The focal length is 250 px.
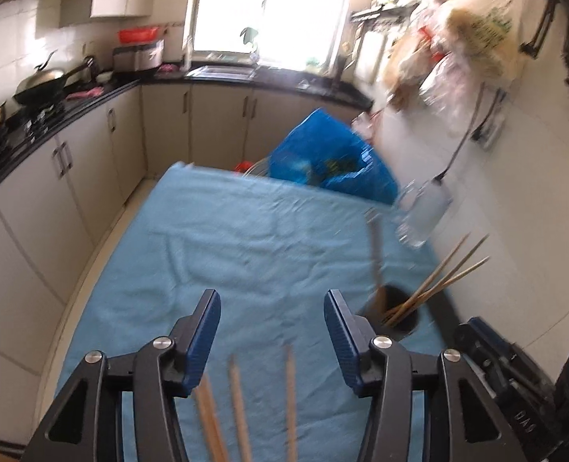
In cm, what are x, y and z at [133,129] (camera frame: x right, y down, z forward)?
(-94.6, -64.9, 123.8)

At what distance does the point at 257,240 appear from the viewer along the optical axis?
0.45m

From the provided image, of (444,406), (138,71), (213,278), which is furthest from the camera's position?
(138,71)

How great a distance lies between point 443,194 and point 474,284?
264 mm

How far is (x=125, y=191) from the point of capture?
1327mm

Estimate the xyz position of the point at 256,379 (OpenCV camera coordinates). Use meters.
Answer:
(-0.035, 0.196, 0.279)

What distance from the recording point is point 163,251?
387 millimetres

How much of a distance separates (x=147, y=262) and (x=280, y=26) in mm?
1939

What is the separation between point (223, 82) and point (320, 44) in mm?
926

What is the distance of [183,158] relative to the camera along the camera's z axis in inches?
60.49

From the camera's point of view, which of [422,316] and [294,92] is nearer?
[422,316]

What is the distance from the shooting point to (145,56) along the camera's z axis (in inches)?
39.22

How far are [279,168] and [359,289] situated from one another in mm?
476

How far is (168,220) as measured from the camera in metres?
0.44

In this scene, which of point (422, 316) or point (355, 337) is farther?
point (422, 316)

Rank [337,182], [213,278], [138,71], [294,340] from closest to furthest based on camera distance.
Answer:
[294,340]
[213,278]
[337,182]
[138,71]

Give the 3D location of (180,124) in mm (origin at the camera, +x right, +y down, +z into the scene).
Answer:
(-661, -687, 1358)

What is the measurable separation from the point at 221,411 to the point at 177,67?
194.2 cm

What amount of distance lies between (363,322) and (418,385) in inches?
1.41

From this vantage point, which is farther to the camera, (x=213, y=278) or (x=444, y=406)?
(x=213, y=278)

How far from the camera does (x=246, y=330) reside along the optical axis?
0.33 meters

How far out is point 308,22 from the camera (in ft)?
4.47

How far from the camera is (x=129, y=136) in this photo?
3.996 ft
